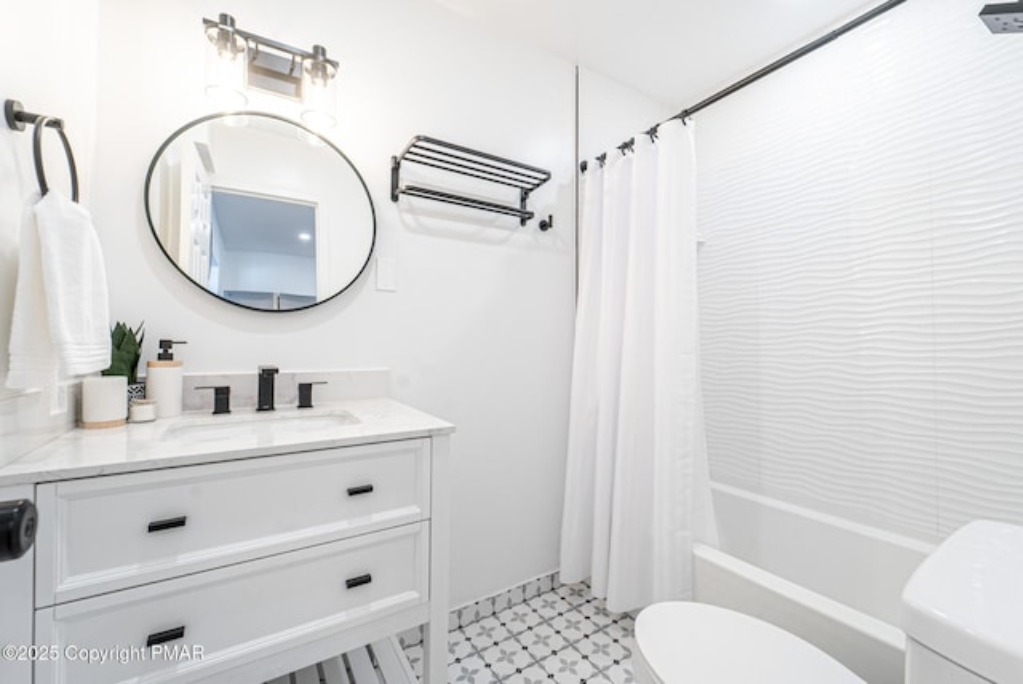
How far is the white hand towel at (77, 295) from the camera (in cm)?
78.1
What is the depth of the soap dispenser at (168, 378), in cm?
108.9
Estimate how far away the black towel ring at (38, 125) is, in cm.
73.4
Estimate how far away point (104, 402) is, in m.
0.96
